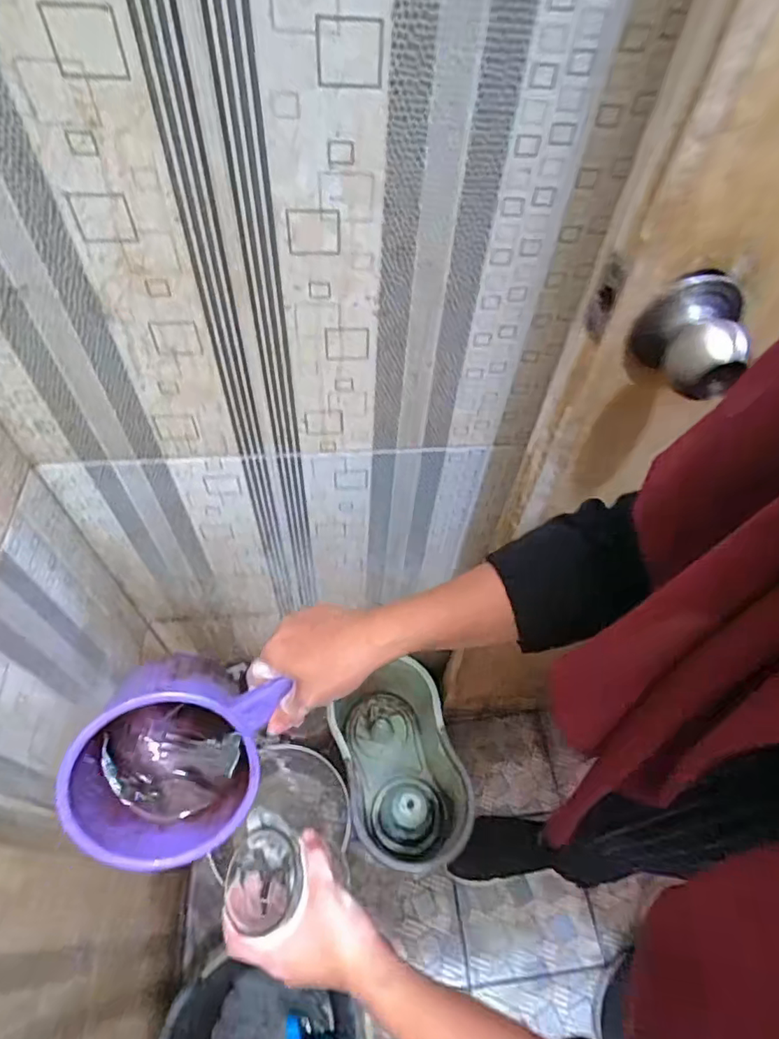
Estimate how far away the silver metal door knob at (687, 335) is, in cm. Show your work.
Edges: (696, 270), (696, 401)
Real size ≈ 8.8 cm
Apparent size = 401 - 270 = 131 px
Focal length ≈ 540 px
Distance from the camera = focal length × real size / apparent size = 540 × 8.8 / 131 = 36.3 cm
